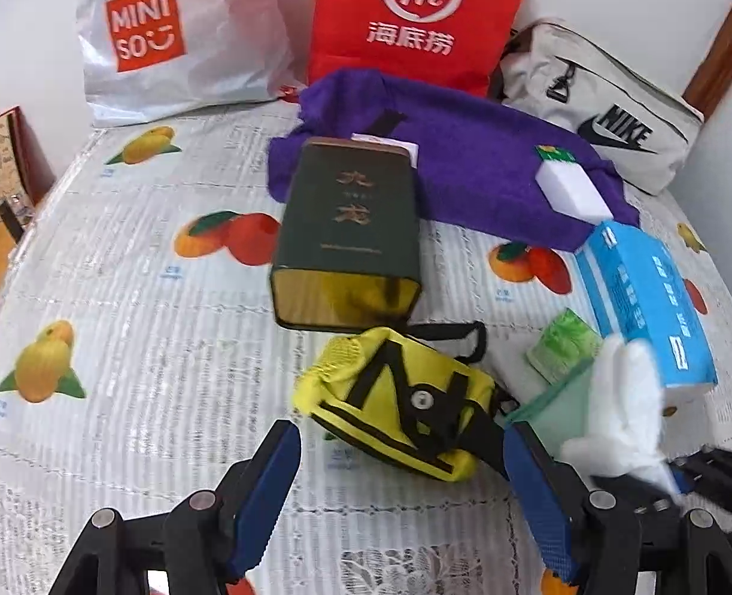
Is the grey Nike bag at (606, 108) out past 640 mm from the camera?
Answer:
No.
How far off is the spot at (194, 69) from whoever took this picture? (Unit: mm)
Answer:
About 287 mm.
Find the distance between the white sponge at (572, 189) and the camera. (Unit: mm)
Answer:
About 310 mm.
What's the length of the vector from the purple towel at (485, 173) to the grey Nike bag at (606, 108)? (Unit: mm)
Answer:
About 237 mm.
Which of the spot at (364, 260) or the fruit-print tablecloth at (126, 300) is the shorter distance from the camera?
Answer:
The spot at (364, 260).
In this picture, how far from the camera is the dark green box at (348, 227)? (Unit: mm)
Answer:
About 194 mm.
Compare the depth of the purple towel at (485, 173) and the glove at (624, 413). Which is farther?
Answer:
The purple towel.
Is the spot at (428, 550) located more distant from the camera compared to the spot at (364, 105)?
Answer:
No.
